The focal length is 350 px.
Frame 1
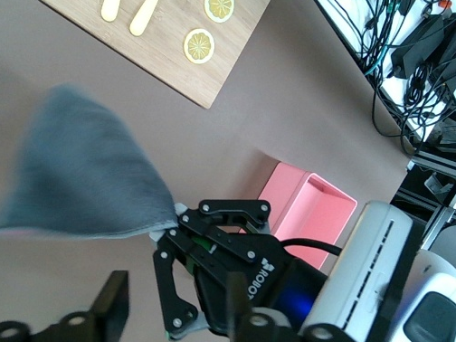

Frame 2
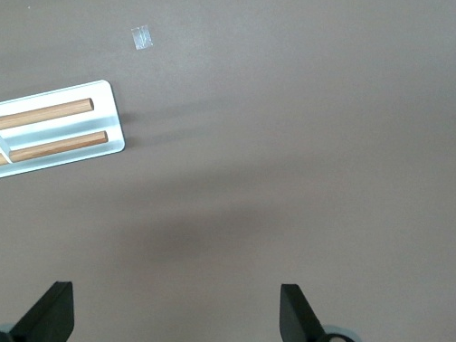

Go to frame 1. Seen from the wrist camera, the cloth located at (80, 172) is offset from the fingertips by 85 millimetres left.
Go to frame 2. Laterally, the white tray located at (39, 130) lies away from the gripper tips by 225 millimetres left.
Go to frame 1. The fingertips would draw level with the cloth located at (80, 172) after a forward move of 118 millimetres.
